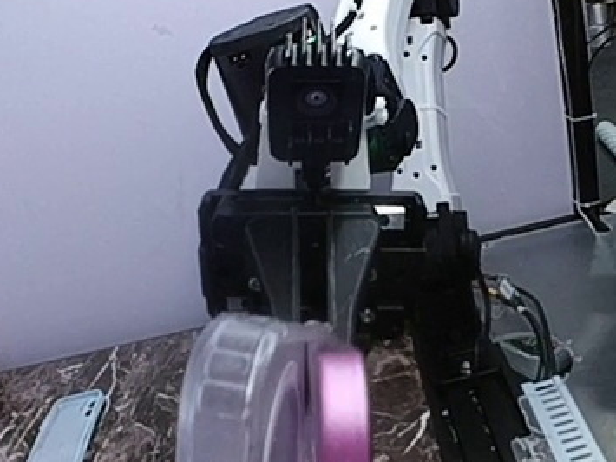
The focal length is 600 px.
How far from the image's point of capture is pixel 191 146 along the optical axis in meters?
0.789

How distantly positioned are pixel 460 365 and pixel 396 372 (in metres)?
0.071

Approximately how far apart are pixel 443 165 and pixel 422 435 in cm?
25.0

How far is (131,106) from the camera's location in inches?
30.32

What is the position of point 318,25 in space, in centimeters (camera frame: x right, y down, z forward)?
(0.2, -7.3, 20.5)

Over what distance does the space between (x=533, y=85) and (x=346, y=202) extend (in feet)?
1.919

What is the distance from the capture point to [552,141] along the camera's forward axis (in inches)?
30.12

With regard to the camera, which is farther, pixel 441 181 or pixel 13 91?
pixel 13 91

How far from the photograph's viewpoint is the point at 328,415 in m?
0.084

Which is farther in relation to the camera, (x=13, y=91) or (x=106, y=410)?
(x=13, y=91)

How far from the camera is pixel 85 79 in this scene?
758mm

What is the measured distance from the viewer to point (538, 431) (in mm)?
455

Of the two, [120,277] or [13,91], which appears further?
[120,277]

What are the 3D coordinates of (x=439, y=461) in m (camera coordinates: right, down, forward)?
(0.108, 0.193, 0.466)

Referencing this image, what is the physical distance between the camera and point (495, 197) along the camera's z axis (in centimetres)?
80.2

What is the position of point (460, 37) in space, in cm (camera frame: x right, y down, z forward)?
(18.9, -25.1, 72.1)

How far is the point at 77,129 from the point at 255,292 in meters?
0.624

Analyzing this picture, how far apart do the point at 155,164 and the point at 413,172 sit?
1.310ft

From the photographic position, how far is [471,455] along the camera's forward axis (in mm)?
459

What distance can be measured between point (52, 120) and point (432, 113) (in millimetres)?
531

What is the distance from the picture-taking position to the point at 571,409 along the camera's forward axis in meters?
0.470

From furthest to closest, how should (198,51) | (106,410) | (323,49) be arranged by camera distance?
1. (198,51)
2. (106,410)
3. (323,49)

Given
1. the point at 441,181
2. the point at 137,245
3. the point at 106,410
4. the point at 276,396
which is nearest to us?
the point at 276,396
